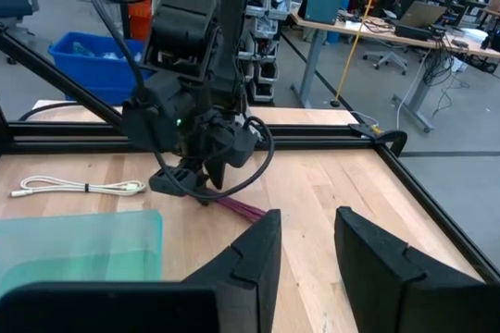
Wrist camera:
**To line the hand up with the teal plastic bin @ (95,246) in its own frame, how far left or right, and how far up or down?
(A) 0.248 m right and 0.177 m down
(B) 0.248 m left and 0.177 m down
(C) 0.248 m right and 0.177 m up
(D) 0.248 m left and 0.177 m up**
(B) 0.248 m left and 0.177 m down

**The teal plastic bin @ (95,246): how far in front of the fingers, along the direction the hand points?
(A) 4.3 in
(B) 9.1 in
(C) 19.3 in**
(B) 9.1 in

